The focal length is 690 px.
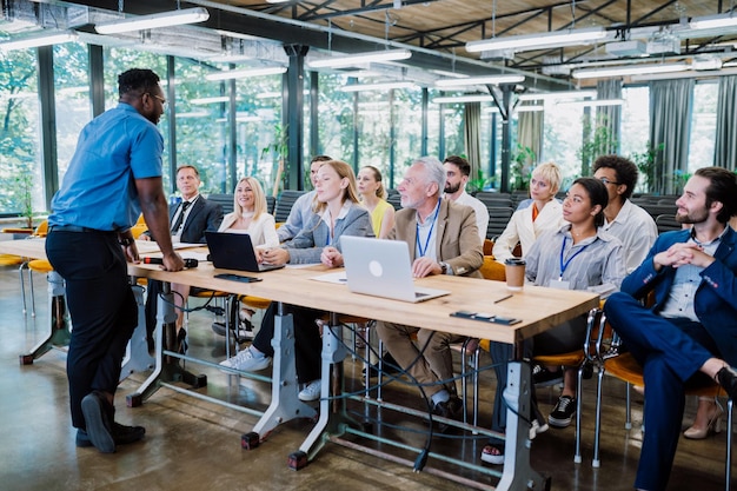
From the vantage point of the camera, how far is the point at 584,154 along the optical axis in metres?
15.9

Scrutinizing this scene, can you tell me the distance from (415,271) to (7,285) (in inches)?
236

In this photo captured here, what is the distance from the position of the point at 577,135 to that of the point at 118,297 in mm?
16266

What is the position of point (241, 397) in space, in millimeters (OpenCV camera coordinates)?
(-690, 828, 3758)

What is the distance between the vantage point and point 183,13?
6.47m

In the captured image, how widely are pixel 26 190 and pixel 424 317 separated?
326 inches

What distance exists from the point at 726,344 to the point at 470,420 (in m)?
1.28

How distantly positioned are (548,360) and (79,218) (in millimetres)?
2054

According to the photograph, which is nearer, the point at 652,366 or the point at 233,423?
the point at 652,366

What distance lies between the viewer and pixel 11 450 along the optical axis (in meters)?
3.02

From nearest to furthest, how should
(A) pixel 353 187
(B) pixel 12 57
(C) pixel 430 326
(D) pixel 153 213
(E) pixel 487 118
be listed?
(C) pixel 430 326
(D) pixel 153 213
(A) pixel 353 187
(B) pixel 12 57
(E) pixel 487 118

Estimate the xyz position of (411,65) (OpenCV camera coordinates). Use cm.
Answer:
(74, -311, 1188)

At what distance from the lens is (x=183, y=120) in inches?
432

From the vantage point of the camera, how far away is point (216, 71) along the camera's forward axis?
11.4 meters

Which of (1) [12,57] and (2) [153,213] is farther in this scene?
(1) [12,57]

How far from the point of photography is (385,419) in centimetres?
340

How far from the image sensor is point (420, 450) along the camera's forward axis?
2.83 metres

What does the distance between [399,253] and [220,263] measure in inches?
44.2

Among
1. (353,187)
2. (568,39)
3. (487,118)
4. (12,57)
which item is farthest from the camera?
(487,118)

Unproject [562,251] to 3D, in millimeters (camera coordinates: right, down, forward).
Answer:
(946, 29, 3367)

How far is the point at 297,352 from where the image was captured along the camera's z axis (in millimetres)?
3387

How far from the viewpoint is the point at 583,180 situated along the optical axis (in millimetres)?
3408

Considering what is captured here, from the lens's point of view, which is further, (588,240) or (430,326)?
(588,240)
